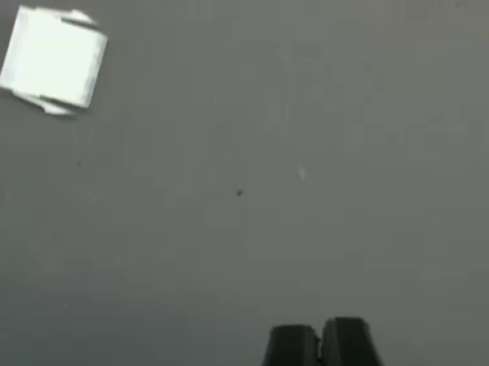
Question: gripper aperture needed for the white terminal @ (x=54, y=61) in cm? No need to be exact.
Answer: 3

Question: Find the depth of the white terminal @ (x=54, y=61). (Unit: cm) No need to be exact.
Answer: 23

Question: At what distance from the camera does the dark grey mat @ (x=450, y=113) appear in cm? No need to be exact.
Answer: 24

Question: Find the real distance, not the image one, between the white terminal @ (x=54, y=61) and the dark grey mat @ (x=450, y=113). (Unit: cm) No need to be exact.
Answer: 12

